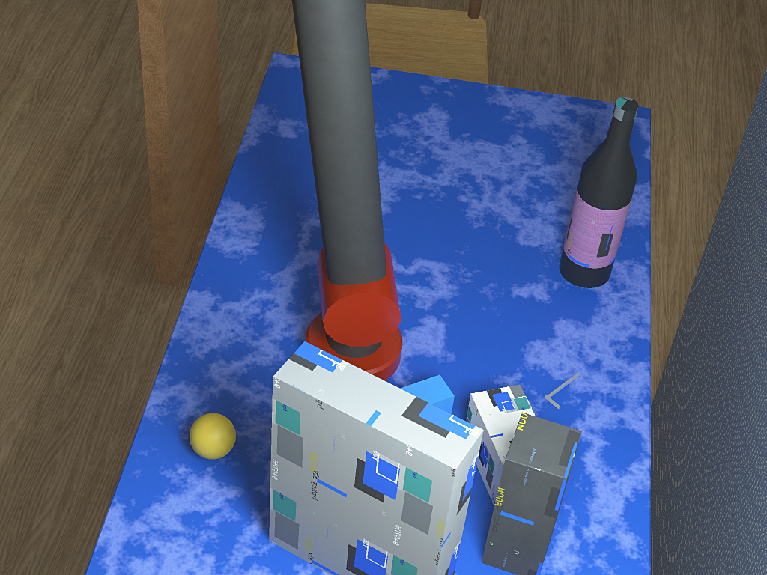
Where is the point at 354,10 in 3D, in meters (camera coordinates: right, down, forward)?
(-0.030, -0.285, 1.343)

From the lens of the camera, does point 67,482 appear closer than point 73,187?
Yes

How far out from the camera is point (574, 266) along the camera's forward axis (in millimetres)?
1868

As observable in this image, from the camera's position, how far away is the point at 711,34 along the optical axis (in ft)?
12.808

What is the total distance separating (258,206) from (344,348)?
0.354m

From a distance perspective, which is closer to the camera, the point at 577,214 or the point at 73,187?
the point at 577,214

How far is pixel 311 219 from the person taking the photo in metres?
1.947

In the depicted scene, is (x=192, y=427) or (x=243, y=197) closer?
(x=192, y=427)

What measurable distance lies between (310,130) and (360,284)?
0.231m

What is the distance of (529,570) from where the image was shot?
152.1 cm

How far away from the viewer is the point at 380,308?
1.626 metres

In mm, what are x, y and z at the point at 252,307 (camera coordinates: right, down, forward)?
(-181, 27, 1811)

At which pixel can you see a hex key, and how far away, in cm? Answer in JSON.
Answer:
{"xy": [558, 389], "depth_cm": 174.0}

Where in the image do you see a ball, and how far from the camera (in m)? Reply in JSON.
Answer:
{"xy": [212, 436], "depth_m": 1.583}

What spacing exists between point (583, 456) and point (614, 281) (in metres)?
0.333

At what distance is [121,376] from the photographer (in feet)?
9.175

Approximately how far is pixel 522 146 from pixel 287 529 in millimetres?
854

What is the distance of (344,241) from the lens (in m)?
1.563

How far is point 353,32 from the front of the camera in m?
1.361
